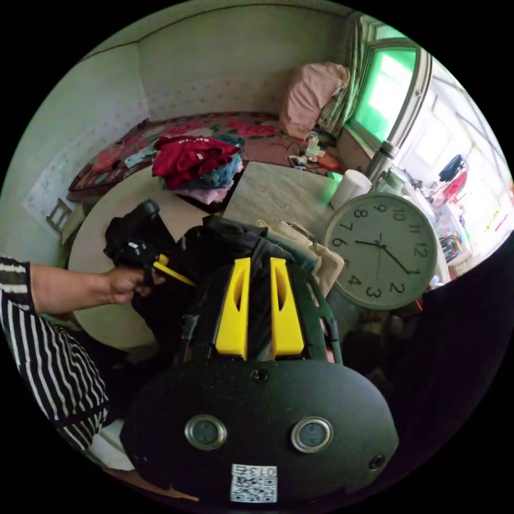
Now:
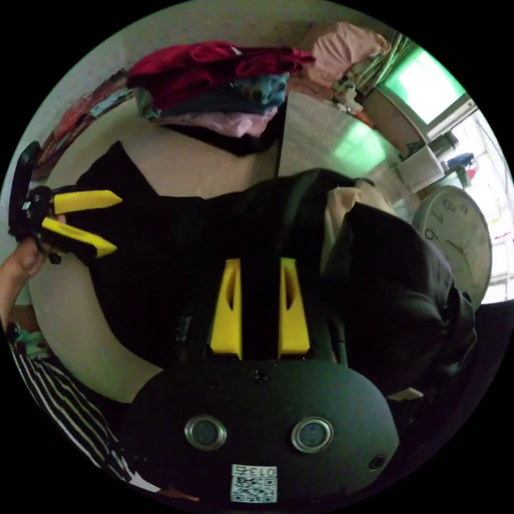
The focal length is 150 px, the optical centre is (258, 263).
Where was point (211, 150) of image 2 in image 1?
[196, 211]
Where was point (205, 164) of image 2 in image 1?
[192, 219]
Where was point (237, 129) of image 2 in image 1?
[207, 200]
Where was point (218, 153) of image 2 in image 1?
[200, 212]
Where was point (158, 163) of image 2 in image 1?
[168, 217]
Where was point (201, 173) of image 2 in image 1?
[190, 224]
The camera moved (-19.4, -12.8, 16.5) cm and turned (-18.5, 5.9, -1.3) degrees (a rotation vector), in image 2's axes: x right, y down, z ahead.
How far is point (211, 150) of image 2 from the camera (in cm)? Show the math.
Match in image 1: (196, 211)
Lens distortion: too large to triangulate
Depth by eye ≈ 28.4 cm
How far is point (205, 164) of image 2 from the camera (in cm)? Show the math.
Match in image 1: (192, 219)
Lens distortion: too large to triangulate
Depth by eye ≈ 27.9 cm
